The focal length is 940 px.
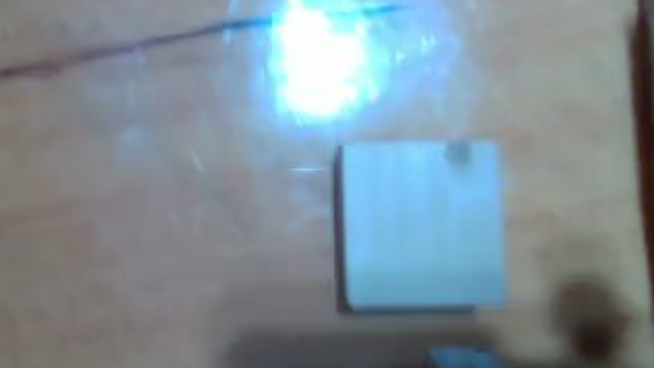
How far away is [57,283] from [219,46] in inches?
4.04

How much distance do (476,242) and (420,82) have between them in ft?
0.24

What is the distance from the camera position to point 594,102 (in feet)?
1.12

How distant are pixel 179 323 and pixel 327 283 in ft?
0.18

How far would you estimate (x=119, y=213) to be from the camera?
33.5 centimetres

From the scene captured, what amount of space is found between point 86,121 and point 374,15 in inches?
4.36

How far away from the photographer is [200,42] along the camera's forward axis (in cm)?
33.6

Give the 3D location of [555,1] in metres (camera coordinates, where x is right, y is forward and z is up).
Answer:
(0.082, 0.340, 0.066)

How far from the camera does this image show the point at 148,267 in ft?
1.10

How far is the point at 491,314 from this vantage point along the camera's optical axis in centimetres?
33.9

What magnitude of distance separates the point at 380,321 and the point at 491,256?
6.2cm

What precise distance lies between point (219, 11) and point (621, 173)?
15.6 centimetres

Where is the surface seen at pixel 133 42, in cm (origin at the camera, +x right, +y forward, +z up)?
(-7.0, 33.6, 5.1)

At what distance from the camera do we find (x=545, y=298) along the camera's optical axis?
34.0 cm

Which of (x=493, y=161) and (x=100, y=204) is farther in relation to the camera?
(x=100, y=204)

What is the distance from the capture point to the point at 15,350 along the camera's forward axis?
334 mm

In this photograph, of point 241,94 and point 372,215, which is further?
point 241,94

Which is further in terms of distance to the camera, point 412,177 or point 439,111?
point 439,111

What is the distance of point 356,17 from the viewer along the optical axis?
1.110 feet

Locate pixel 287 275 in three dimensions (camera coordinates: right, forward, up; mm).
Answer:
(-14, 336, -33)

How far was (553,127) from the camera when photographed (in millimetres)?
340
